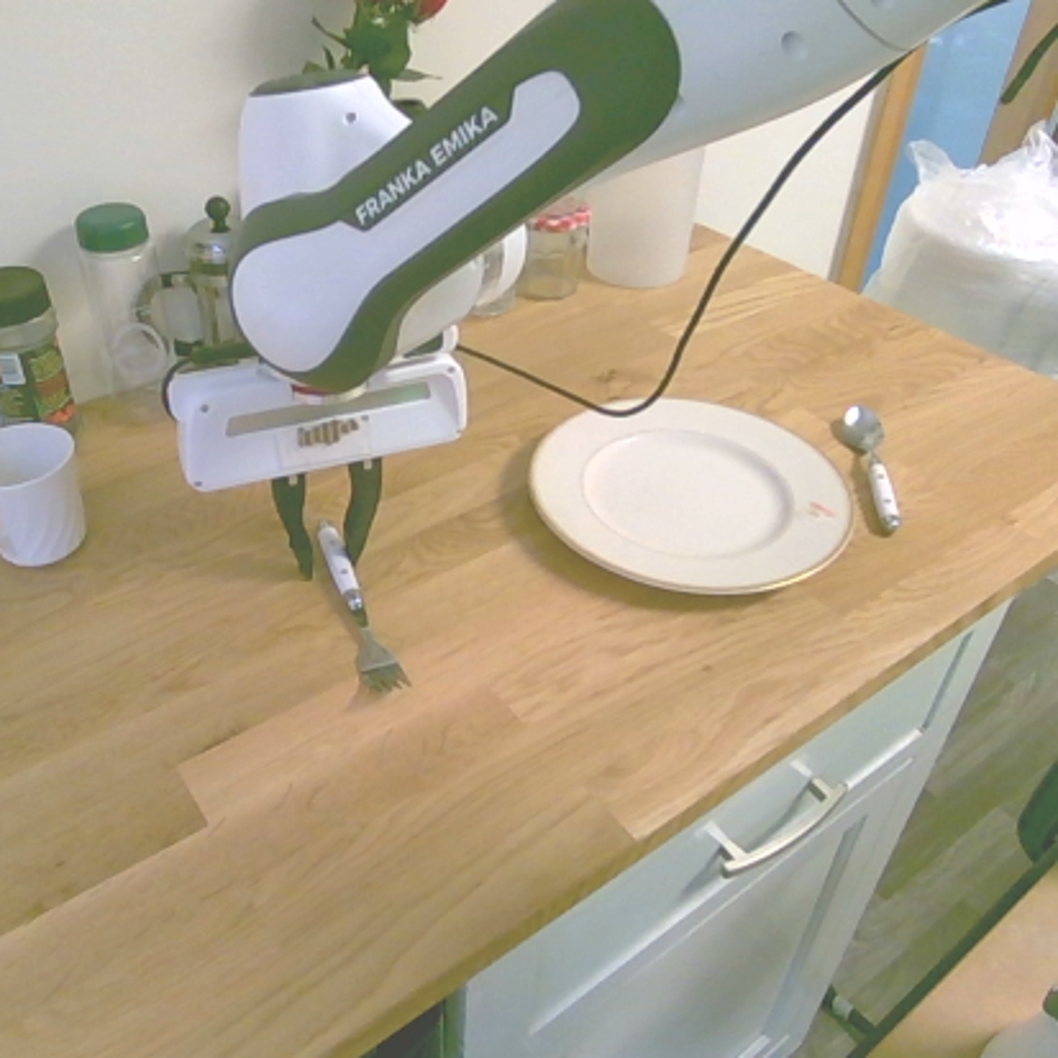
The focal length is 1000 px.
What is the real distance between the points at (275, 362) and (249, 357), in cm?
14.8
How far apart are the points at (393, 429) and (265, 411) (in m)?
0.09
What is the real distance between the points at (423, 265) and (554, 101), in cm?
8.9
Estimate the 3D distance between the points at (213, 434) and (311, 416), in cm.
6.6
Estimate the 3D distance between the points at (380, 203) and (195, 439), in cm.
26.2
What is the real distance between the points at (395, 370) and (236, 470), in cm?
12.5
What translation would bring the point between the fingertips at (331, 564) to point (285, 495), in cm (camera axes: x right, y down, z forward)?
-2.7, -5.3, -6.0
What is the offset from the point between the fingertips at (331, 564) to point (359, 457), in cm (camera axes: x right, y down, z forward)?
2.5, -8.0, -6.3
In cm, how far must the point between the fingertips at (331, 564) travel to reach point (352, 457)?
10.5
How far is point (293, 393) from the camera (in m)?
0.65
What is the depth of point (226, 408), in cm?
64.1
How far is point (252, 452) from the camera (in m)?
0.66
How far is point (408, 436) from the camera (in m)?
0.70
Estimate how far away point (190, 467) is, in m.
0.65
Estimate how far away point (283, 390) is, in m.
0.65
